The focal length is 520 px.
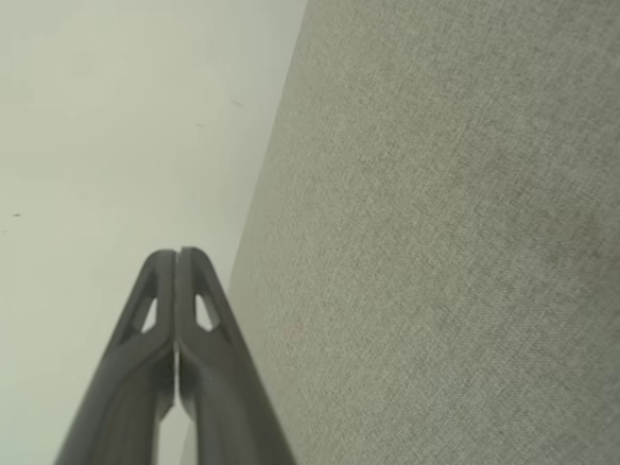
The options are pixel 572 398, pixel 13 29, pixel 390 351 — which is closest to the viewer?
pixel 572 398

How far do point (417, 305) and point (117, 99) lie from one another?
41.1 centimetres

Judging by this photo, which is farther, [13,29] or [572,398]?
[13,29]

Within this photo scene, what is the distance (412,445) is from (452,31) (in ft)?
0.60

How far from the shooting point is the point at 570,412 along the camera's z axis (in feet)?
0.56

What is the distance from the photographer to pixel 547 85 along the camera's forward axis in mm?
197

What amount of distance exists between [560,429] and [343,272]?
0.15 m

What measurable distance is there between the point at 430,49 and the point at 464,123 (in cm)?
5.2

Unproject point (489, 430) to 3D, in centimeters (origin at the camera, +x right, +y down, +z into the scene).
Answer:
(6.3, 7.1, 19.7)

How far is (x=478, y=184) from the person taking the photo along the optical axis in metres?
0.22

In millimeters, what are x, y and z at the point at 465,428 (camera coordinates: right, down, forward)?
(58, 74, 207)

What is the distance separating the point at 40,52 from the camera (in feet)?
1.57

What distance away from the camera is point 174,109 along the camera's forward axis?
550mm

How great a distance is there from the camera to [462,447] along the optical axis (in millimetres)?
208

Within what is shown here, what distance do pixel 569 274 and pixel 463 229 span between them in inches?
1.99

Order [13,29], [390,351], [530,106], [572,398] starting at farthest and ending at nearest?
1. [13,29]
2. [390,351]
3. [530,106]
4. [572,398]

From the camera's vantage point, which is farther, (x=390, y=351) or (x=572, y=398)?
(x=390, y=351)

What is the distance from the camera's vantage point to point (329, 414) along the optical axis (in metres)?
0.30

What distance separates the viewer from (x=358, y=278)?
0.29 meters

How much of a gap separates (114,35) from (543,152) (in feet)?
1.45

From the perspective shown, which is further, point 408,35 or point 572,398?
point 408,35

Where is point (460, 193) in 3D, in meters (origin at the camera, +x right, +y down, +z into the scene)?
(0.060, -0.016, 0.229)

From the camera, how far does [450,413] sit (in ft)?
0.70
